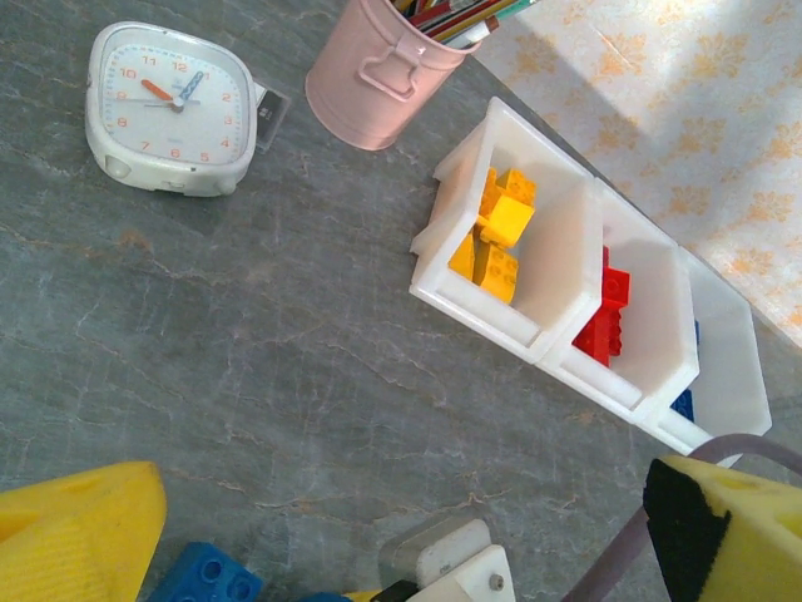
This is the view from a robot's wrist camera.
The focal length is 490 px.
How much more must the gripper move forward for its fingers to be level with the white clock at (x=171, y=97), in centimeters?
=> 24.1 centimeters
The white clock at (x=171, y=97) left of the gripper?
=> Yes
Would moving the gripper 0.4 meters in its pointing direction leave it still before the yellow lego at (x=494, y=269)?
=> No
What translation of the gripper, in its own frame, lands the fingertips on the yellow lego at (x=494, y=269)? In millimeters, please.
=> 75 millimeters right, then 79 millimeters down, then 307 millimeters forward
